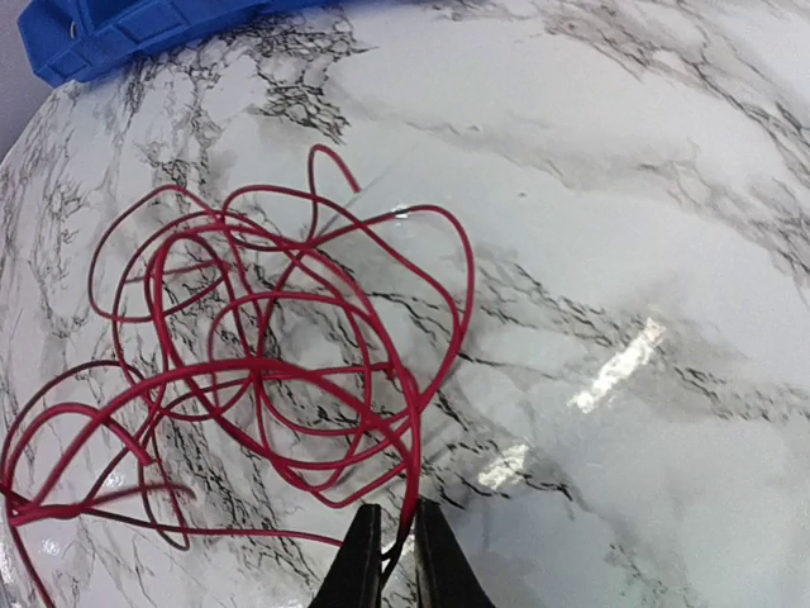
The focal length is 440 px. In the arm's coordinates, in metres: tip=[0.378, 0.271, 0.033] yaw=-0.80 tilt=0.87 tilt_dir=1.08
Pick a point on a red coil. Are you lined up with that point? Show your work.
Red coil: pixel (232, 222)
Going straight down, the gripper lands at: (426, 511)
Gap right in the image ≈ -0.082 m
Gap up in the image ≈ 0.111 m
Image right, in the arm's axes = (cos(yaw), sin(yaw)) = (cos(-0.80), sin(-0.80)) = (0.697, -0.717)
Image up, in the arm's axes = (-sin(yaw), cos(yaw)) = (0.717, 0.697)
Move = gap right × image right + gap up × image up = -0.082 × (0.697, -0.717) + 0.111 × (0.717, 0.697) = (0.022, 0.136) m
Goal = tip + move = (0.378, 0.271) + (0.022, 0.136) = (0.400, 0.407) m
Length of the move = √(0.022² + 0.136²) = 0.138 m
Lined up (within 0.02 m)? 0.138 ≥ 0.02, so no
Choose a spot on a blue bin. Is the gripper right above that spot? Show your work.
Blue bin: pixel (77, 38)
Going straight down, the gripper lands at: (426, 511)
Gap right in the image ≈ -0.264 m
Gap up in the image ≈ 0.314 m
Image right, in the arm's axes = (cos(yaw), sin(yaw)) = (cos(-0.80), sin(-0.80)) = (0.697, -0.717)
Image up, in the arm's axes = (-sin(yaw), cos(yaw)) = (0.717, 0.697)
Move = gap right × image right + gap up × image up = -0.264 × (0.697, -0.717) + 0.314 × (0.717, 0.697) = (0.041, 0.408) m
Goal = tip + move = (0.378, 0.271) + (0.041, 0.408) = (0.419, 0.679) m
Length of the move = √(0.041² + 0.408²) = 0.410 m
Lined up (within 0.02 m)? 0.410 ≥ 0.02, so no
